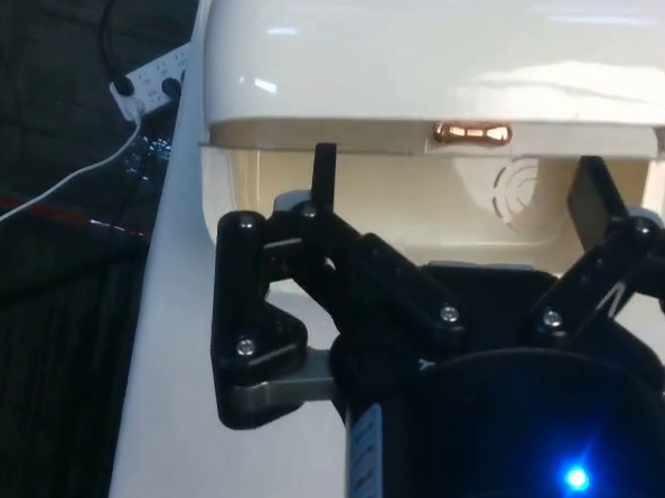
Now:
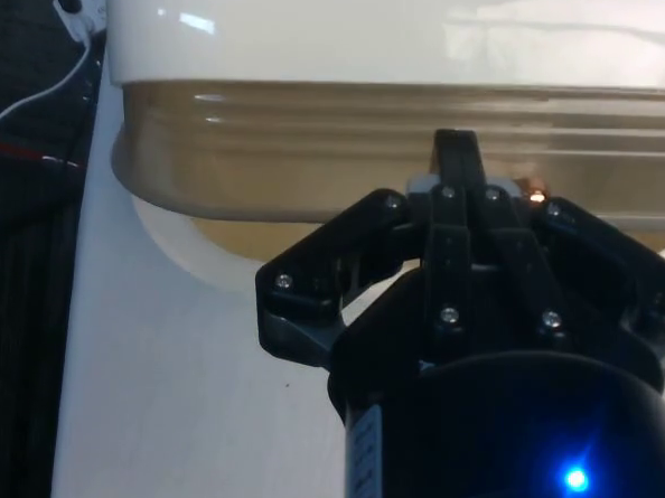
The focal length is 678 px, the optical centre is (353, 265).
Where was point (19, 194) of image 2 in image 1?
[69, 254]
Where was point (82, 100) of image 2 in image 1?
[130, 171]
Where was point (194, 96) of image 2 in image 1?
[261, 132]
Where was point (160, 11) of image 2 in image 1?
[241, 79]
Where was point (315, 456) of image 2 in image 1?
[336, 453]
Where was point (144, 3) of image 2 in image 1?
[232, 71]
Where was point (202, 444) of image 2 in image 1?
[240, 442]
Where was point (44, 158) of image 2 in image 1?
[92, 222]
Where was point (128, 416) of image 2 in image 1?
[179, 417]
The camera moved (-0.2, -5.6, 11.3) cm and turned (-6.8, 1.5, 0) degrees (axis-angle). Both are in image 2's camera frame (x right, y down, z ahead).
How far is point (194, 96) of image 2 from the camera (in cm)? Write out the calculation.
In image 1: (261, 132)
Lens distortion: small
With the camera's turn undone = (261, 132) rotated by (6.8, -1.5, 0) degrees = (240, 45)
Parallax in y = 45 − 96 = -51 px
Pixels from centre = 45 − 265 = -220 px
Depth = (focal length × move down − pixels from centre × move ahead) / parallax = (678 × (-5.6) − (-220) × 11.3) / (-51) = (-3796.8 − (-2486)) / (-51) = -1310.8 / (-51) = 25.7 cm
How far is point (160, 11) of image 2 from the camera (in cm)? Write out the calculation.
In image 1: (241, 79)
Lens distortion: small
With the camera's turn undone = (241, 79) rotated by (6.8, -1.5, 0) degrees = (218, -12)
Parallax in x = 218 − 160 = 58 px
Pixels from centre = 218 − 353 = -135 px
Depth = (focal length × move right − pixels from centre × move ahead) / parallax = (678 × (-0.2) − (-135) × 11.3) / 58 = (-135.6 − (-1525.5)) / 58 = 1389.9 / 58 = 24.0 cm
